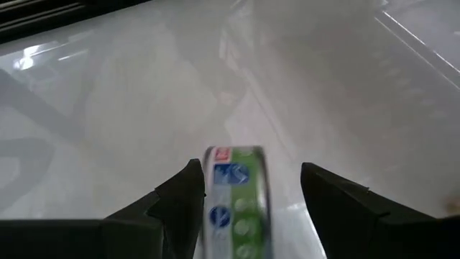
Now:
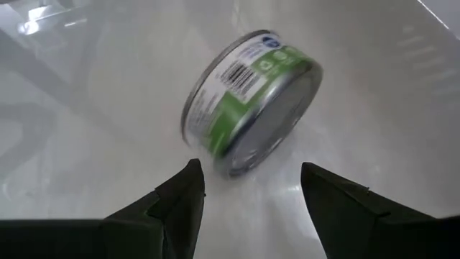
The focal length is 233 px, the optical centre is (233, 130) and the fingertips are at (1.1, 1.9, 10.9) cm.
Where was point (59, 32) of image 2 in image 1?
[54, 66]
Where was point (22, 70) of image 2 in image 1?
[19, 103]
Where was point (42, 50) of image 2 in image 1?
[36, 84]
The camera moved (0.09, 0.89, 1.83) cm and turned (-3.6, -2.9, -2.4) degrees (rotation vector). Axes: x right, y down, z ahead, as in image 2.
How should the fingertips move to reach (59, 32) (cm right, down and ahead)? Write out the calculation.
Match in image 1: (54, 66)
Lens distortion: small
Corrected for the turn = (54, 66) rotated by (3.6, 2.9, 2.4) degrees = (72, 45)
Disparity in x = 72 - 59 = 13 px
Pixels from centre = 72 - 233 = -161 px
Depth = (focal length · move right - pixels from centre · move ahead) / disparity = (233 · 0.09 - (-161) · 1.83) / 13 = (20.97 - (-294.63)) / 13 = 315.6 / 13 = 24.3 cm
Right of the camera ≈ -18.5 cm
Down from the camera ≈ -10.4 cm
From the fingertips = (right, down, depth) - fingertips = (-18.5, -10.4, 24.3) - (1.1, 1.9, 10.9) = (-19.6, -12.3, 13.4) cm
Would the fingertips close on that exact spot? no
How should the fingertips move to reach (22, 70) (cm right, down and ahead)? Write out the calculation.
Match in image 1: (19, 103)
Lens distortion: small
Corrected for the turn = (19, 103) rotated by (3.6, 2.9, 2.4) degrees = (39, 81)
Disparity in x = 39 - 22 = 17 px
Pixels from centre = 39 - 233 = -194 px
Depth = (focal length · move right - pixels from centre · move ahead) / disparity = (233 · 0.09 - (-194) · 1.83) / 17 = (20.97 - (-355.02)) / 17 = 375.99 / 17 = 22.1 cm
Right of the camera ≈ -20.3 cm
Down from the camera ≈ -5.8 cm
From the fingertips = (right, down, depth) - fingertips = (-20.3, -5.8, 22.1) - (1.1, 1.9, 10.9) = (-21.4, -7.7, 11.2) cm
Would the fingertips close on that exact spot? no
